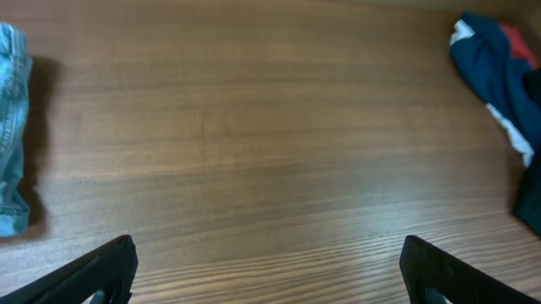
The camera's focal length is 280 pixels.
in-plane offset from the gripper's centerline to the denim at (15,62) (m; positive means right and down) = -0.311, -0.026
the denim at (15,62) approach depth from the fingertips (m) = 0.274
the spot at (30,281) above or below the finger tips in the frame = below
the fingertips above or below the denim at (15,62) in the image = below
